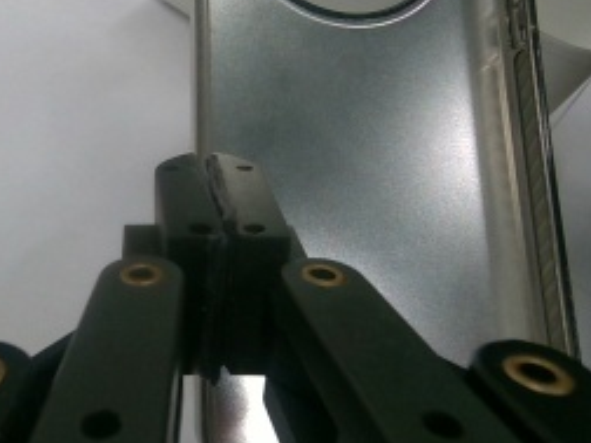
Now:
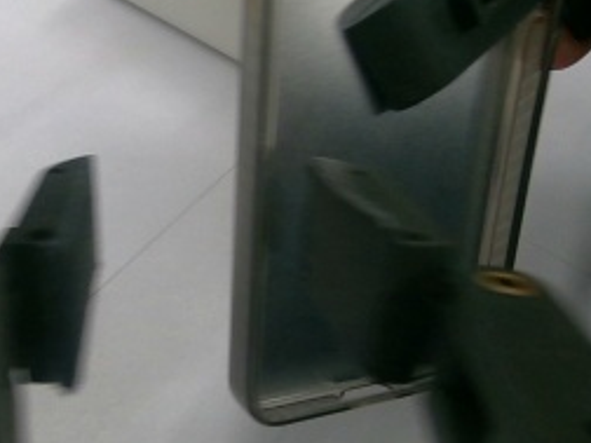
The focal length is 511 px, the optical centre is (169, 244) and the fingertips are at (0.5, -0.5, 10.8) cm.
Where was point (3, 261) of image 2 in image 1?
[169, 226]
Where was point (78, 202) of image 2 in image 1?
[212, 171]
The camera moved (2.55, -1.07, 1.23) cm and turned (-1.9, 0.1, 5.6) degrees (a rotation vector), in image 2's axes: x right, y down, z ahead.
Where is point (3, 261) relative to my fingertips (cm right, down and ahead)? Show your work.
In image 1: (169, 226)
Lens distortion: small
Corrected for the turn = (169, 226) rotated by (1.9, -0.1, -5.6) degrees = (166, 209)
Parallax in x = 166 - 3 = 163 px
Pixels from centre = 166 - 169 = -3 px
Depth = (focal length * move right - pixels from centre * move ahead) / parallax = (511 * 2.55 - (-3) * 1.23) / 163 = (1303.05 - (-3.69)) / 163 = 1306.74 / 163 = 8.0 cm
Right of the camera = (x - centre x) * depth / focal length = (3 - 169) * 8.0 / 511 = -2.6 cm
Down from the camera = (y - centre y) * depth / focal length = (261 - 244) * 8.0 / 511 = 0.3 cm
From the fingertips = (right, down, depth) - fingertips = (-2.6, 0.3, 8.0) - (0.5, -0.5, 10.8) = (-3.1, 0.8, -2.8) cm
If I closed now, would that point be between the fingertips? maybe
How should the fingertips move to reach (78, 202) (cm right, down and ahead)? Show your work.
In image 1: (212, 171)
Lens distortion: small
Corrected for the turn = (212, 171) rotated by (1.9, -0.1, -5.6) degrees = (203, 150)
Parallax in x = 203 - 78 = 125 px
Pixels from centre = 203 - 169 = 34 px
Depth = (focal length * move right - pixels from centre * move ahead) / parallax = (511 * 2.55 - 34 * 1.23) / 125 = (1303.05 - 41.82) / 125 = 1261.23 / 125 = 10.1 cm
Right of the camera = (x - centre x) * depth / focal length = (78 - 169) * 10.1 / 511 = -1.8 cm
Down from the camera = (y - centre y) * depth / focal length = (202 - 244) * 10.1 / 511 = -0.8 cm
From the fingertips = (right, down, depth) - fingertips = (-1.8, -0.8, 10.1) - (0.5, -0.5, 10.8) = (-2.3, -0.3, -0.7) cm
If I closed now, would that point be between the fingertips? maybe
